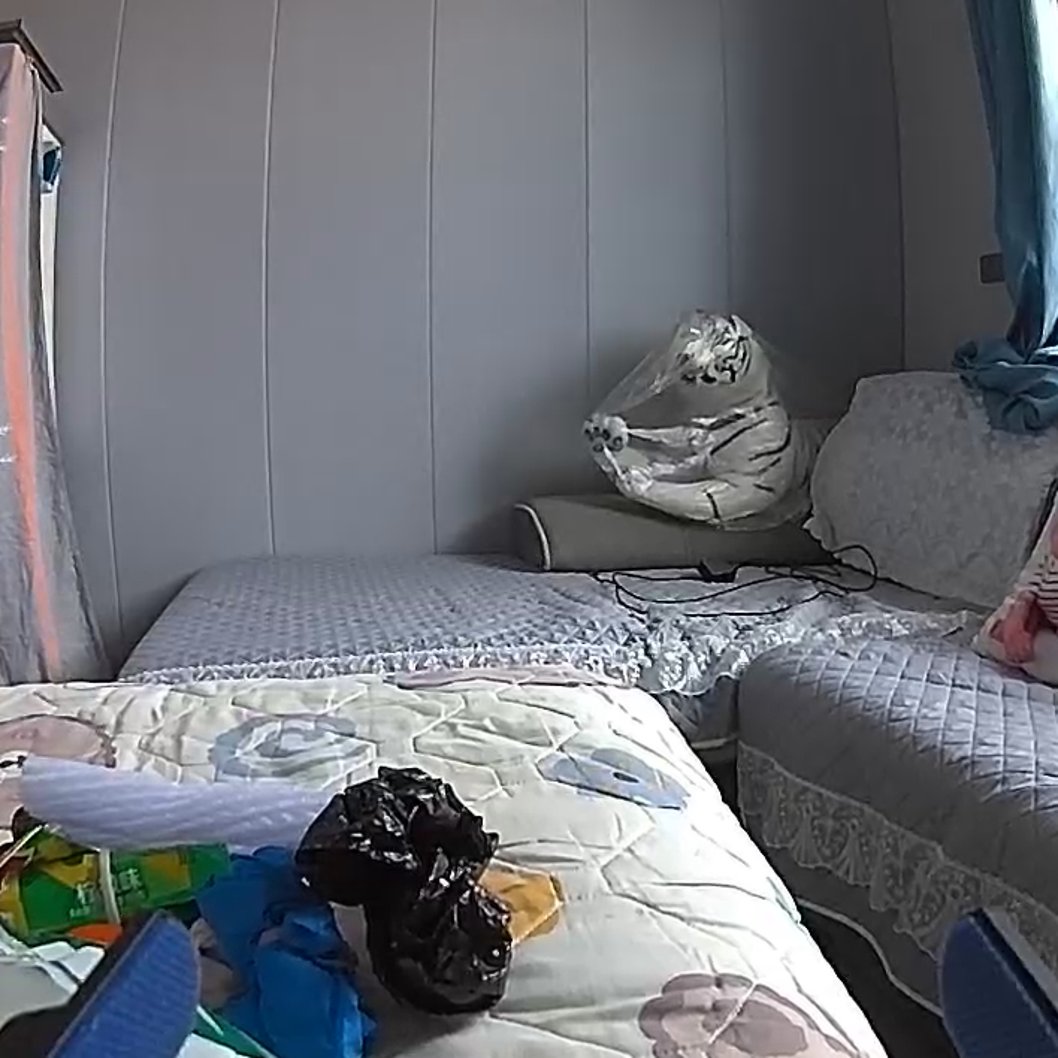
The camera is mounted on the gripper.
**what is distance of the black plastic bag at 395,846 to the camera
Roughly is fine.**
0.32 m

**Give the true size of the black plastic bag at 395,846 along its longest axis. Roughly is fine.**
0.09 m

